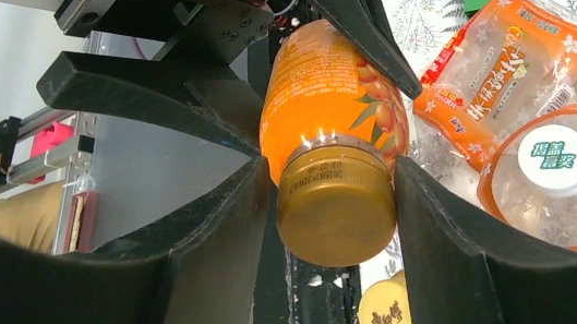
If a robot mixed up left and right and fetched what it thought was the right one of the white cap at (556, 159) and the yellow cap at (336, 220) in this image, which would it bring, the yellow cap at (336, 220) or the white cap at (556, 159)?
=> the yellow cap
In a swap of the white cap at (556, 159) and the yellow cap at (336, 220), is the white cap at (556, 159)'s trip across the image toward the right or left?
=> left
